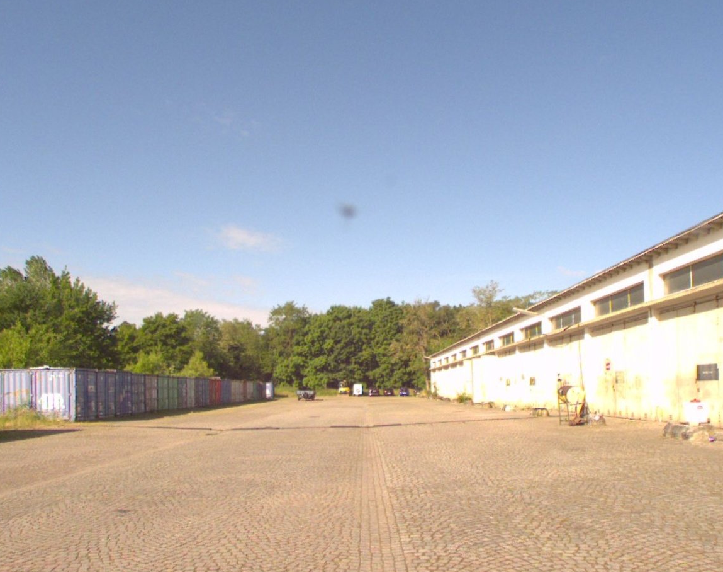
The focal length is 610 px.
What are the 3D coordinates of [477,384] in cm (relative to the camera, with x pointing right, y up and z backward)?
(928, -797, -4906)

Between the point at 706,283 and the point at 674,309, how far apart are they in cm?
180

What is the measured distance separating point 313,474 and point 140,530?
186 inches

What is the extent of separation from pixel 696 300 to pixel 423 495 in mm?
13777

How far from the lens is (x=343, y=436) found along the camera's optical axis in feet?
66.4

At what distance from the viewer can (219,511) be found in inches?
286

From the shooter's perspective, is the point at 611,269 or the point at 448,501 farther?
the point at 611,269

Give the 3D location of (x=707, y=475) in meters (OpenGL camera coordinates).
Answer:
(5.16, -2.81, -9.02)

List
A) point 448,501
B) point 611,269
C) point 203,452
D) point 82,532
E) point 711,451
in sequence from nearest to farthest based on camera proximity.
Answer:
1. point 82,532
2. point 448,501
3. point 711,451
4. point 203,452
5. point 611,269

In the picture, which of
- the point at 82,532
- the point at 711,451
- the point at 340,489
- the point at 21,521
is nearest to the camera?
the point at 82,532

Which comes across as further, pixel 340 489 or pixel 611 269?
pixel 611 269

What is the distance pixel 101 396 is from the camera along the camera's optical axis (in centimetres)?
3074

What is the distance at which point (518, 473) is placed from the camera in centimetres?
1012

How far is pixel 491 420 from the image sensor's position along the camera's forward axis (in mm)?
25216

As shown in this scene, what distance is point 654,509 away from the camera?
6.86 meters

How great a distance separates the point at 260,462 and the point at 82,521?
6014 millimetres

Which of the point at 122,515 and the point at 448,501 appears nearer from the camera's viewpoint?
the point at 122,515

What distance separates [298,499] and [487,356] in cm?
3818

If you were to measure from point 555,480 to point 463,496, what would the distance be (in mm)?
1898

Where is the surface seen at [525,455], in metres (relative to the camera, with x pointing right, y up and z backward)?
(3.46, -3.56, -12.73)

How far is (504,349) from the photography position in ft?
138

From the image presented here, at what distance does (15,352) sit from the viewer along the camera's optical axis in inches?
1417

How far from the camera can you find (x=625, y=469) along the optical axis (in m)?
10.1
